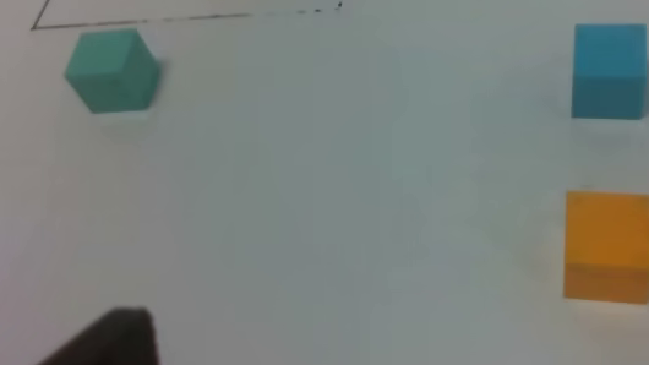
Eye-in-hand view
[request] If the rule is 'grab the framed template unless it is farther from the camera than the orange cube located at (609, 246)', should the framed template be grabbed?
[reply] no
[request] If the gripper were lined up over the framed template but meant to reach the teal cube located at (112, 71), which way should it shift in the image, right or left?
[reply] left
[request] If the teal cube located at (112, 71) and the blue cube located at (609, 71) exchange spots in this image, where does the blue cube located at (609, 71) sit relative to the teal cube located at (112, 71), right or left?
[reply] left
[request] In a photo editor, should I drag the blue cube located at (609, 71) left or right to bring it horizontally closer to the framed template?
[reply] left
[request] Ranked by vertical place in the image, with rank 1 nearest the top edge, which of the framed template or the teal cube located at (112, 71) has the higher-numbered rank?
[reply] the teal cube
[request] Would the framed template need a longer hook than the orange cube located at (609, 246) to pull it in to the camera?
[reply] yes
